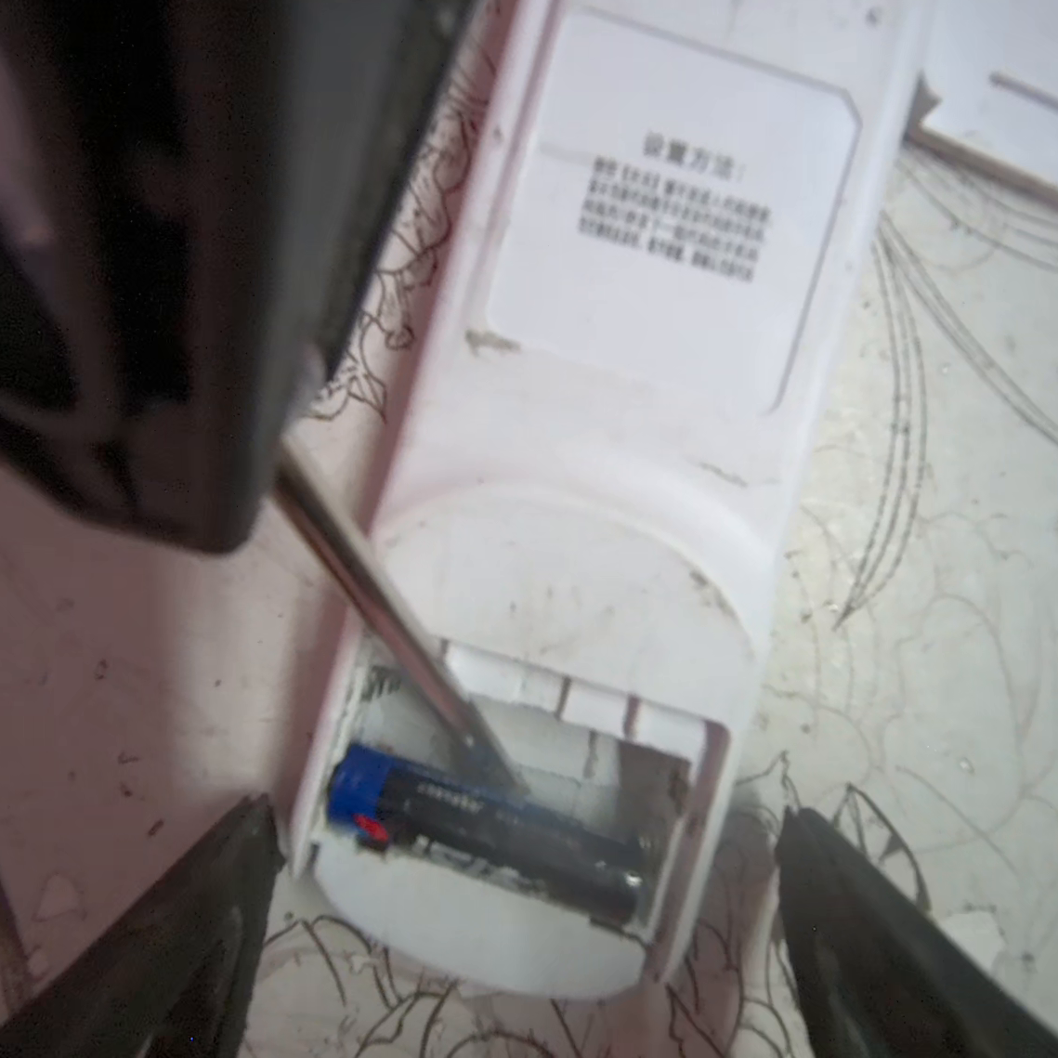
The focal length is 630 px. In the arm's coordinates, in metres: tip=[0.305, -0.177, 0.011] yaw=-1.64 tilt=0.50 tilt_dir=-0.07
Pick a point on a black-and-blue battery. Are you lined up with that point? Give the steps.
Black-and-blue battery: at (488, 841)
Where the gripper would land: (518, 850)
Error right in the picture ≈ -0.004 m
Error up in the picture ≈ 0.006 m
Picture right, in the arm's axes = (cos(yaw), sin(yaw)) = (cos(-1.64), sin(-1.64)) = (-0.069, -0.998)
Picture up, in the arm's axes = (-sin(yaw), cos(yaw)) = (0.998, -0.069)
Move = error right * picture right + error up * picture up = -0.004 * (-0.069, -0.998) + 0.006 * (0.998, -0.069) = (0.006, 0.004) m
Goal = tip + move = (0.305, -0.177) + (0.006, 0.004) = (0.311, -0.173) m
Length of the move = sqrt(0.006^2 + 0.004^2) = 0.007 m
Lined up (within 0.02 m)? 0.007 < 0.02, so yes
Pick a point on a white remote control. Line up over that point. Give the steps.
White remote control: at (633, 379)
Where the gripper would land: (518, 850)
Error right in the picture ≈ 0.016 m
Error up in the picture ≈ 0.064 m
Picture right, in the arm's axes = (cos(yaw), sin(yaw)) = (cos(-1.64), sin(-1.64)) = (-0.069, -0.998)
Picture up, in the arm's axes = (-sin(yaw), cos(yaw)) = (0.998, -0.069)
Move = error right * picture right + error up * picture up = 0.016 * (-0.069, -0.998) + 0.064 * (0.998, -0.069) = (0.063, -0.020) m
Goal = tip + move = (0.305, -0.177) + (0.063, -0.020) = (0.368, -0.197) m
Length of the move = sqrt(0.063^2 + (-0.020)^2) = 0.066 m
Lined up before moving (within 0.02 m)? 0.066 >= 0.02, so no
